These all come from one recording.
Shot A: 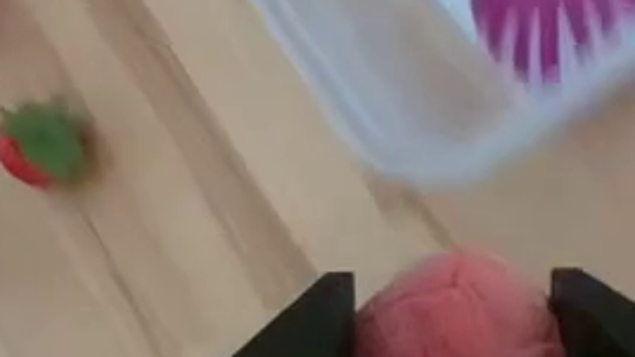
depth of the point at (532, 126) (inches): 6.5
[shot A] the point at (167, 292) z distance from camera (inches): 11.9
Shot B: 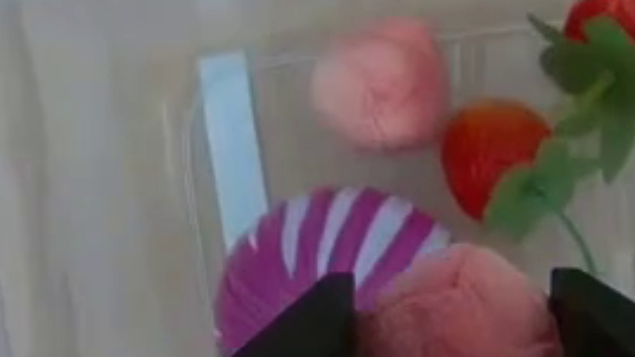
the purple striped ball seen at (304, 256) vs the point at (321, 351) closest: point at (321, 351)
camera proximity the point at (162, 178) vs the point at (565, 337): point at (565, 337)
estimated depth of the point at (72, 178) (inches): 7.8
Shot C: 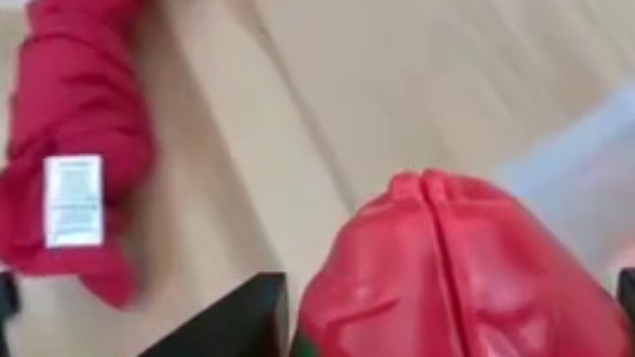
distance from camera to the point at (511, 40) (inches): 11.9
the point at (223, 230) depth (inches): 14.6
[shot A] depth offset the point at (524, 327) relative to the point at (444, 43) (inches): -6.4
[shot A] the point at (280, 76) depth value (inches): 11.2
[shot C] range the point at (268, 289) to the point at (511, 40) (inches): 9.1
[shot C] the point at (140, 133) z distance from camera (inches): 15.5
